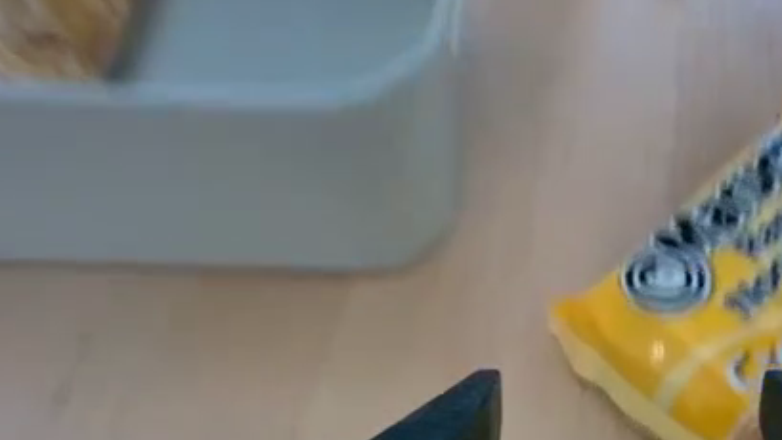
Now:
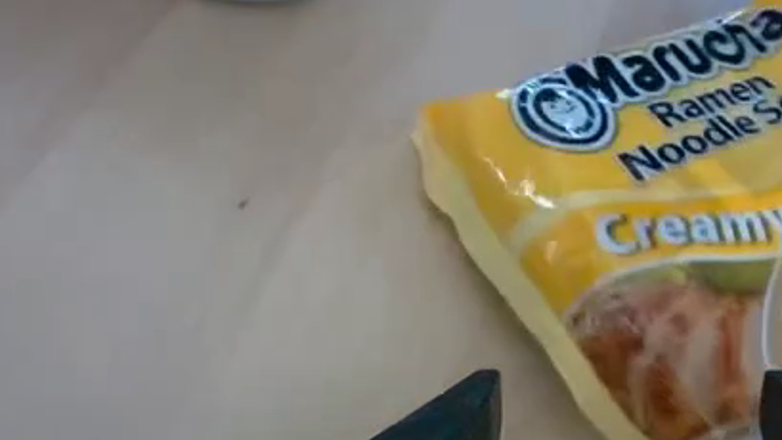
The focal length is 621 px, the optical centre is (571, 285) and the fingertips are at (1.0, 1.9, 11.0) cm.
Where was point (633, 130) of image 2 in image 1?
[727, 272]
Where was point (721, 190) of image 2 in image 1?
out of view
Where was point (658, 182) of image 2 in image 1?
[764, 312]
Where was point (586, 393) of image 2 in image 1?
out of view
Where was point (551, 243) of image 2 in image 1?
[692, 395]
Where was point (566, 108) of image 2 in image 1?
[667, 272]
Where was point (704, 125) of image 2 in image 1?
out of view
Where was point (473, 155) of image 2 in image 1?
[606, 340]
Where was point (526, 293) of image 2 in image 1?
[683, 439]
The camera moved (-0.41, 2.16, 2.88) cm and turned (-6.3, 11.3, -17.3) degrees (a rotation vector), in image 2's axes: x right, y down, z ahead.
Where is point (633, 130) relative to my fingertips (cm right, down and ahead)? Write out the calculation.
In image 1: (727, 272)
Lens distortion: small
With the camera's turn undone = (727, 272) rotated by (6.3, -11.3, 17.3) degrees = (611, 233)
Shift in y = 233 - 130 = 103 px
Pixels from centre = 233 - 285 = -52 px
Depth = (focal length * move down - pixels from centre * move ahead) / shift = (621 * 2.16 - (-52) * 2.88) / 103 = (1341.36 - (-149.76)) / 103 = 1491.12 / 103 = 14.5 cm
Right of the camera = (x - centre x) * depth / focal length = (633 - 571) * 14.5 / 621 = 1.4 cm
Down from the camera = (y - centre y) * depth / focal length = (130 - 285) * 14.5 / 621 = -3.6 cm
Offset = (right, down, depth) - fingertips = (1.4, -3.6, 14.5) - (1.0, 1.9, 11.0) = (0.4, -5.5, 3.5) cm
Would closing now pinch that exact spot? no
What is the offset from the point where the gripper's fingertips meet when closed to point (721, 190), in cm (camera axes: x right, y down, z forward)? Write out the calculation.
In image 1: out of view, so can't triangulate
Estimated depth: about 13.9 cm
Right of the camera = (x - centre x) * depth / focal length = (721 - 571) * 13.9 / 621 = 3.4 cm
Down from the camera = (y - centre y) * depth / focal length = (190 - 285) * 13.9 / 621 = -2.1 cm
Offset = (right, down, depth) - fingertips = (3.4, -2.1, 13.9) - (1.0, 1.9, 11.0) = (2.4, -4.0, 2.9) cm
Would closing now pinch that exact spot? no
